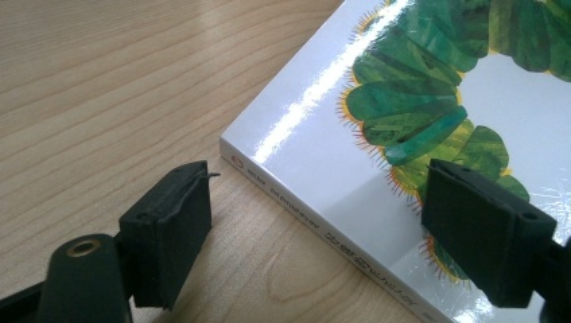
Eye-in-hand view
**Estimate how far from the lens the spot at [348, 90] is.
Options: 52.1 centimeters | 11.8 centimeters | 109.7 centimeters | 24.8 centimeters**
11.8 centimeters

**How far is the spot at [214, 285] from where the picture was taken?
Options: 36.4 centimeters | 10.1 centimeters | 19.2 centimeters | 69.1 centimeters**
10.1 centimeters

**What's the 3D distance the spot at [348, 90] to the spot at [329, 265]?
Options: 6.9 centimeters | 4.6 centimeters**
6.9 centimeters

